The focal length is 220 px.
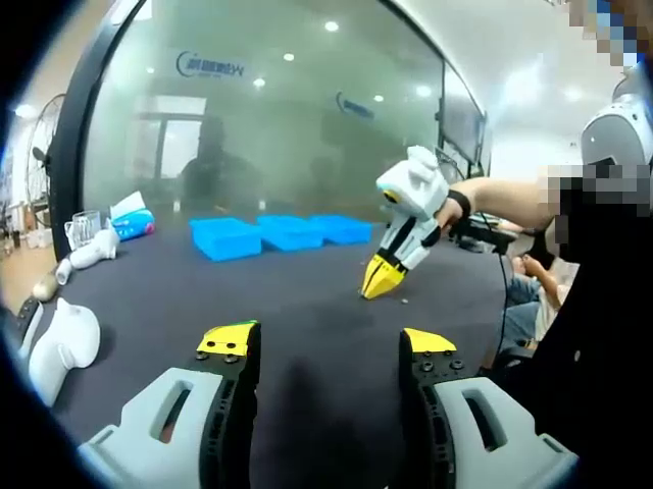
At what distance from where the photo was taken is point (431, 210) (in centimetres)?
24.7

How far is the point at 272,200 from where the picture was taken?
727 millimetres

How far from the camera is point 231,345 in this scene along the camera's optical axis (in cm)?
7.8

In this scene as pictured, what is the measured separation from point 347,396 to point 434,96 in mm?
1760

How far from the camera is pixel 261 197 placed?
0.697m

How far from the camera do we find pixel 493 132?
1.902 metres

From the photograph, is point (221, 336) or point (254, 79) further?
point (254, 79)

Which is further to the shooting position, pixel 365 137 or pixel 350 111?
pixel 365 137

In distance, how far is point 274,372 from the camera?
152 millimetres

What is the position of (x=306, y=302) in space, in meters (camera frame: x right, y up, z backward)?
(-0.035, -0.088, -0.277)

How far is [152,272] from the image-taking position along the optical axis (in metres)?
0.266

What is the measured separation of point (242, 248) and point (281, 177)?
0.401 meters

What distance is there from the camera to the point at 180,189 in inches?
20.25

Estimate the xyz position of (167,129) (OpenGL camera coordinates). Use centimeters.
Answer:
(-48.1, 30.8, -43.4)

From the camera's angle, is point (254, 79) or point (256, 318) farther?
point (254, 79)

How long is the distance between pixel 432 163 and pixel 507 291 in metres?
0.346

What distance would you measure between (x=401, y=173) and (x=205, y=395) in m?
0.262

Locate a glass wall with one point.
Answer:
(274, 112)
